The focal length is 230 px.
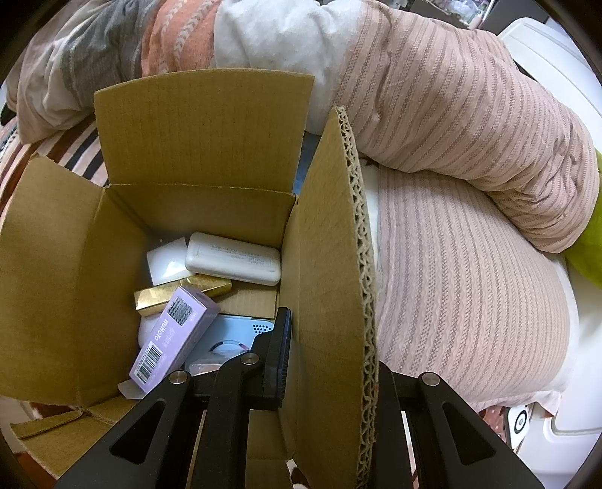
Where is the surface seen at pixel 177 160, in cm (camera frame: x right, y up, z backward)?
(-7.4, 5.6, -11.3)

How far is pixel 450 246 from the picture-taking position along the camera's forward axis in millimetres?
193

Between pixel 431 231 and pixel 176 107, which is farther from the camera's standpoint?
pixel 431 231

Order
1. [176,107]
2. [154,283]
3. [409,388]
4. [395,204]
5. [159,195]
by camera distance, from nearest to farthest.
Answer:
1. [409,388]
2. [176,107]
3. [159,195]
4. [154,283]
5. [395,204]

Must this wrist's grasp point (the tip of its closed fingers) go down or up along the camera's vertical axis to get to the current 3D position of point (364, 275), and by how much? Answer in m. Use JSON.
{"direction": "up", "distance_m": 0.032}

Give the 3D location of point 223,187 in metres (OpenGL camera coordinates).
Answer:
(-0.050, 0.043, -0.133)

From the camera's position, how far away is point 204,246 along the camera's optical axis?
18.6cm

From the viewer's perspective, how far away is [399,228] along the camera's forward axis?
0.776 feet

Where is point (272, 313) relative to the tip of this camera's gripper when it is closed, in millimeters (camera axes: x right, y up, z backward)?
(-31, -16, -80)

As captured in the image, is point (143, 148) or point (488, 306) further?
point (488, 306)

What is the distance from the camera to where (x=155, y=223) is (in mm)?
170

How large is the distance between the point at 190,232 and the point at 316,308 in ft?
0.509

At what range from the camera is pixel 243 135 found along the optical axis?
105 mm

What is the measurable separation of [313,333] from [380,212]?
0.218 meters

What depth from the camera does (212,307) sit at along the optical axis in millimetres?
155

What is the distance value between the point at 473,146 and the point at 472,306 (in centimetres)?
14.6

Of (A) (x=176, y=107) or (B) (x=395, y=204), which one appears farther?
(B) (x=395, y=204)

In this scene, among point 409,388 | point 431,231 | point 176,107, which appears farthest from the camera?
point 431,231

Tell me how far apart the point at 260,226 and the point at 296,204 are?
0.169 ft

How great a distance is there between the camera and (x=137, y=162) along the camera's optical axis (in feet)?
0.353

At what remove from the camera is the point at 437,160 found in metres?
0.202

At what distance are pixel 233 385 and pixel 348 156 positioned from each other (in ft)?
0.261

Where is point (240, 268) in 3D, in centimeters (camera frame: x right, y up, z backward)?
(-5.5, -0.9, -19.4)

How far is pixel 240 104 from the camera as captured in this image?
9.1cm

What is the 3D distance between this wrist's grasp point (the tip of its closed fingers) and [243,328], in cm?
7.5

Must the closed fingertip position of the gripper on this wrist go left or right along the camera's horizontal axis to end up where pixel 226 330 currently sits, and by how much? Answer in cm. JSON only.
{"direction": "left", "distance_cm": 6.5}

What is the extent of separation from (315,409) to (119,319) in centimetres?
16.6
